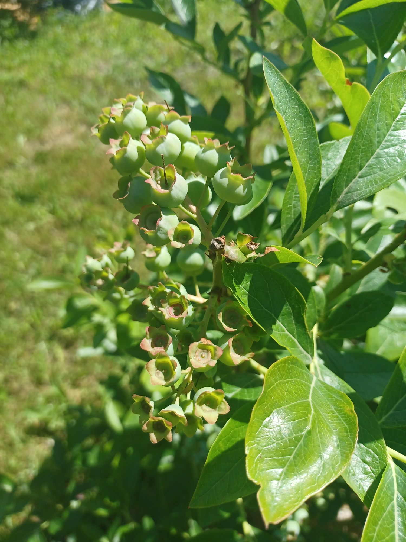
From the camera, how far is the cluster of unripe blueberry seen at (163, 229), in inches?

Somewhere near 6.2 inches.

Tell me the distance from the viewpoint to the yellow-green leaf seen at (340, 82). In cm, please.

Its depth is about 17.7 centimetres.

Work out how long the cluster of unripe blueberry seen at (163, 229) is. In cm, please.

I'd put the cluster of unripe blueberry seen at (163, 229) at 8.4 centimetres.

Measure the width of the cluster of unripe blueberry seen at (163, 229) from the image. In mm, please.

Around 43 millimetres across.

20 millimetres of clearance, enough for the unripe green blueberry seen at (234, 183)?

yes

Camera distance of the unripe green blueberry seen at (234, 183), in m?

It's about 0.160 metres away.

